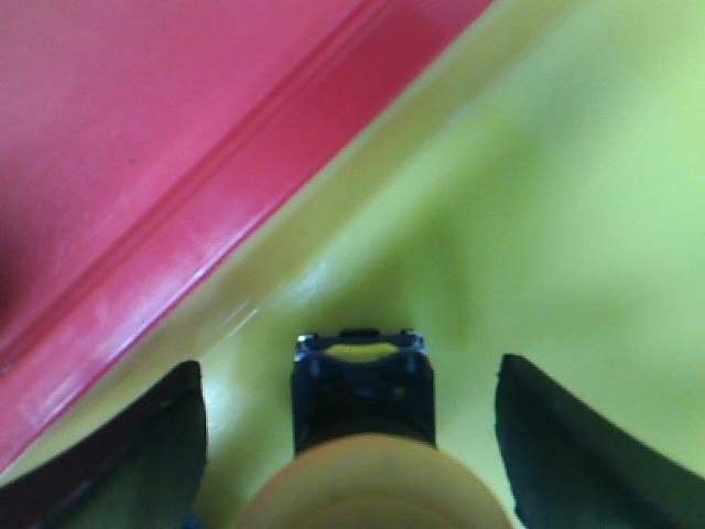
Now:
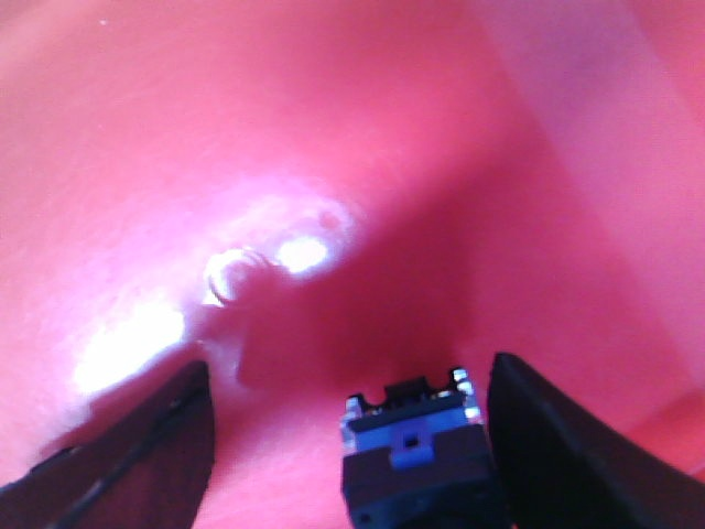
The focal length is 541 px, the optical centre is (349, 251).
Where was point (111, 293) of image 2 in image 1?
out of view
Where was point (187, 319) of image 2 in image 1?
out of view
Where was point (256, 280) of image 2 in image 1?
out of view
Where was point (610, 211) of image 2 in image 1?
out of view
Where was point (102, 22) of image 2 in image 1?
out of view
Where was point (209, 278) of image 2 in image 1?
out of view
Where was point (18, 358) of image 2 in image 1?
out of view
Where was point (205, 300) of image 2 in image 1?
out of view
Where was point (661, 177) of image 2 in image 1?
out of view
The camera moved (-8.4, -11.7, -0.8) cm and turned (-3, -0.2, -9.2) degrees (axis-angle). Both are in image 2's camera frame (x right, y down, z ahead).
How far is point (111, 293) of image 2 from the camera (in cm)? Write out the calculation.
In image 1: out of view, so can't triangulate
Depth ~ 14.0 cm
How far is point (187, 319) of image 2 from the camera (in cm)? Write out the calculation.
In image 1: out of view, so can't triangulate
Depth ~ 14.0 cm
